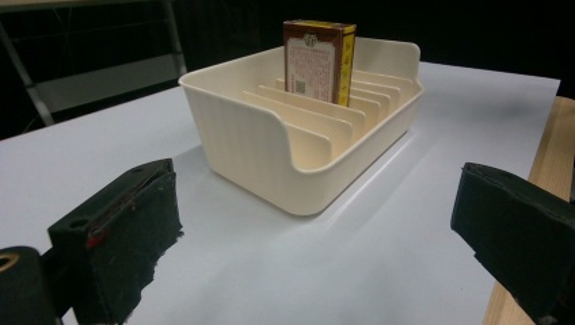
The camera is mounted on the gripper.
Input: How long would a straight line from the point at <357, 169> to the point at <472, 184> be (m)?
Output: 0.172 m.
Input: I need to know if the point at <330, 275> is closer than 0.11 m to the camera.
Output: No.
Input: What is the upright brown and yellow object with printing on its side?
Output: A small carton
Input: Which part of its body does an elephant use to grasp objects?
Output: An elephant uses its trunk to grasp objects.
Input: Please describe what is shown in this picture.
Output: A small printed carton stands upright in a cream-coloured divided container on a white surface, with dark gripper fingers visible at either side.
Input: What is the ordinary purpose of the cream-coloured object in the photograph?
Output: Storing and organising small items
